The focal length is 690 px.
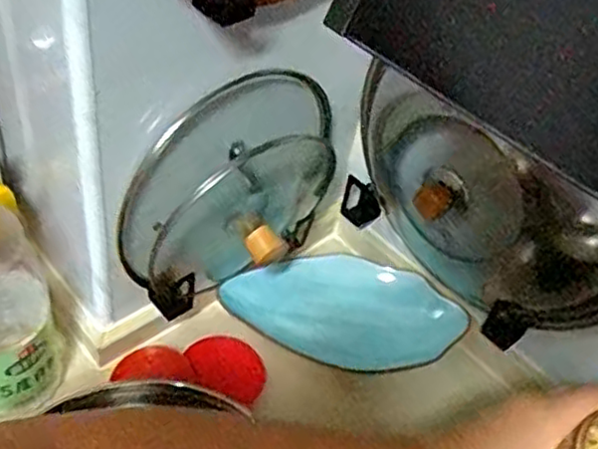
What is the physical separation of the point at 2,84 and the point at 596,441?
632 millimetres

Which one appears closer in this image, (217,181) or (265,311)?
(217,181)

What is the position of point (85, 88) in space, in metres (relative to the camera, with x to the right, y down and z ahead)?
(-0.177, -0.113, 0.557)

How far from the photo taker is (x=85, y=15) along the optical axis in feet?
1.68

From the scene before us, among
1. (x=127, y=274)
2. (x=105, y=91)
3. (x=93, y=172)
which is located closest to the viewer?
(x=105, y=91)

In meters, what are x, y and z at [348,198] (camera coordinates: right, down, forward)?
(0.063, -0.033, 0.892)

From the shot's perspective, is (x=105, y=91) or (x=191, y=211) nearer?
(x=105, y=91)

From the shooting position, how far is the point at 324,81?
75.5 centimetres

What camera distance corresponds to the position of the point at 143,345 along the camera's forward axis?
0.78 metres

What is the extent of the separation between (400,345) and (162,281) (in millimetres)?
290

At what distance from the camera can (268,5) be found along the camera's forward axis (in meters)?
0.60

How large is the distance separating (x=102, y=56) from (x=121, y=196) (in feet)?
0.51

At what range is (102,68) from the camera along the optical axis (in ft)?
1.82

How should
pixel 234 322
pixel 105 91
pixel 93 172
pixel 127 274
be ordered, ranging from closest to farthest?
pixel 105 91 → pixel 93 172 → pixel 127 274 → pixel 234 322

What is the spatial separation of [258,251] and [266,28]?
0.24 meters

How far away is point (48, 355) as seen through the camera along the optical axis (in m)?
0.68

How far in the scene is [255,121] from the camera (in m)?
0.71

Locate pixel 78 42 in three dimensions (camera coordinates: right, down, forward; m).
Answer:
(-0.172, -0.142, 0.523)

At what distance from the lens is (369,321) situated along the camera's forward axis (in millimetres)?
829

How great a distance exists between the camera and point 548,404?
428 millimetres

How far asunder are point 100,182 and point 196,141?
0.335 feet

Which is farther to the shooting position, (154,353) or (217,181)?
(154,353)

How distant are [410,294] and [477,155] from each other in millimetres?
208
